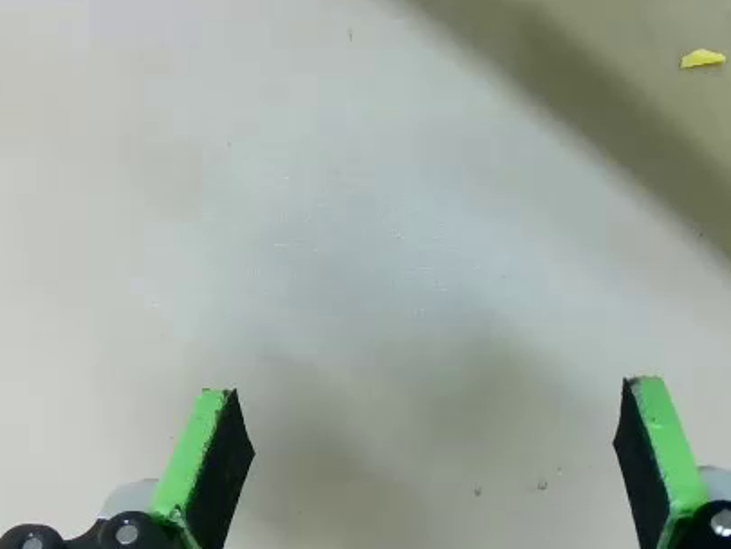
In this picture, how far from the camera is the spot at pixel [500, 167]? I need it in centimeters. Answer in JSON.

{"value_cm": 24.6}

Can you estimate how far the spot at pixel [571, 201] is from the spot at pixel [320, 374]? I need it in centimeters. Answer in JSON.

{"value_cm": 11.8}

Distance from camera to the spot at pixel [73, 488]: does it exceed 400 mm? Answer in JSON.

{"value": false}

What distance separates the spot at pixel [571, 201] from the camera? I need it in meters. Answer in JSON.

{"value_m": 0.247}

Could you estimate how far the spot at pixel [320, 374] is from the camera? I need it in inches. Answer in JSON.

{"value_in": 9.6}

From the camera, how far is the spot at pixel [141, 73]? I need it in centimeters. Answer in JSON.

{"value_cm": 24.1}

